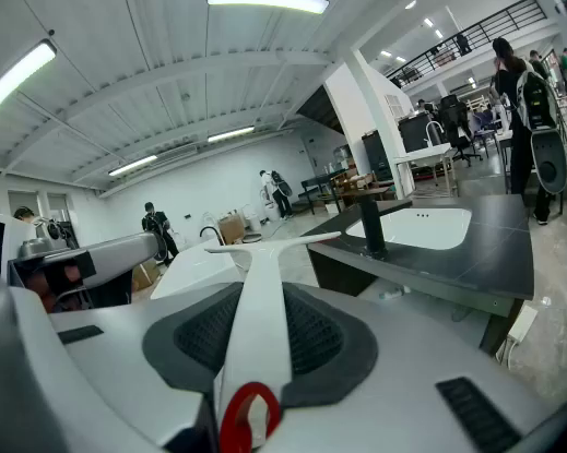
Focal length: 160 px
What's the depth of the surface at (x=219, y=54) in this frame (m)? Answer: 1.3 meters
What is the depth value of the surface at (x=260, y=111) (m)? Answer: 3.3 meters
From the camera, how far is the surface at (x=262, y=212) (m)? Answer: 5.1 meters
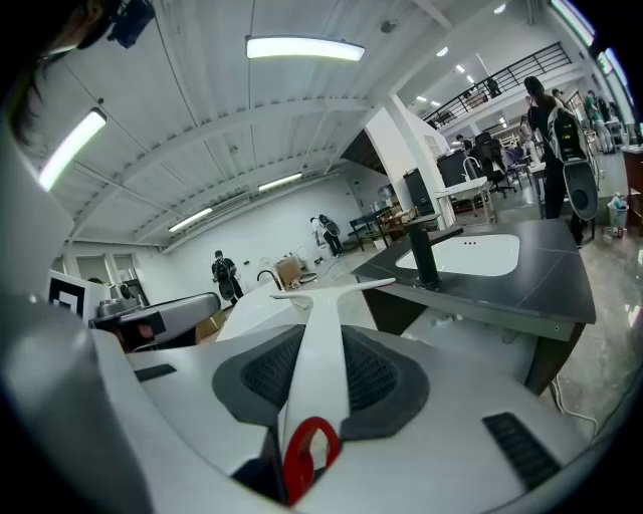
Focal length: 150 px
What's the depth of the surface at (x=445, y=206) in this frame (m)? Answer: 2.0 meters
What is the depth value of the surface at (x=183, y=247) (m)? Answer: 3.8 meters
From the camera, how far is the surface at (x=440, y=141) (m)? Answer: 3.5 meters
